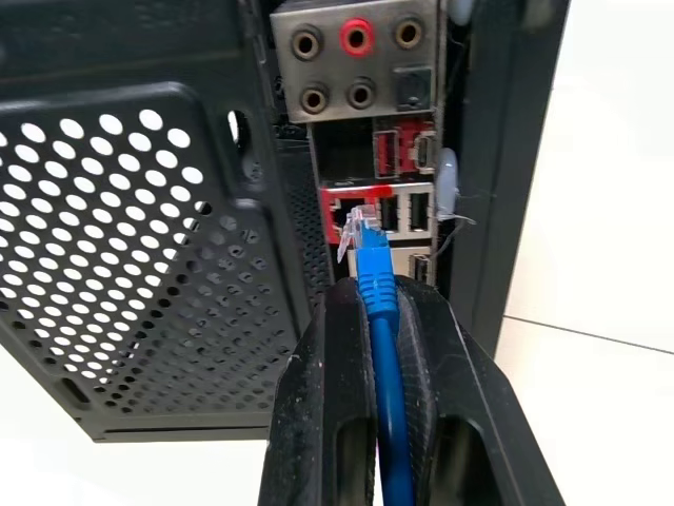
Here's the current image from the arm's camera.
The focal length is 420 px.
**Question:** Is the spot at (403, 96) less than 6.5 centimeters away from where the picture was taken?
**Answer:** No.

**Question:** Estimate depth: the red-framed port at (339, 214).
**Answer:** Approximately 11.5 centimeters.

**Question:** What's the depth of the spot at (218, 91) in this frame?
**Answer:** Looks like 9.5 centimeters.

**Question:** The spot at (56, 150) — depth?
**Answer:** The spot at (56, 150) sits about 10.3 centimeters away.

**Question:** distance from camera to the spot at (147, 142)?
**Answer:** Its depth is about 10.1 centimeters.

